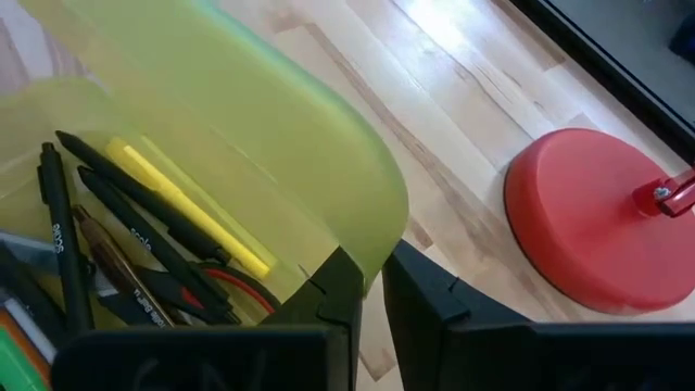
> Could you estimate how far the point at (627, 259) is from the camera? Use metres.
0.239 metres
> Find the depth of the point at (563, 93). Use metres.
0.347 metres
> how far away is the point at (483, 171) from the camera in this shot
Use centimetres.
28.5 centimetres
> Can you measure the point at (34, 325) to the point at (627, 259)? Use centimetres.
35.1 centimetres
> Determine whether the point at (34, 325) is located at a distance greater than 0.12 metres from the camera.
yep
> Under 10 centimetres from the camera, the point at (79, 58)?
nope
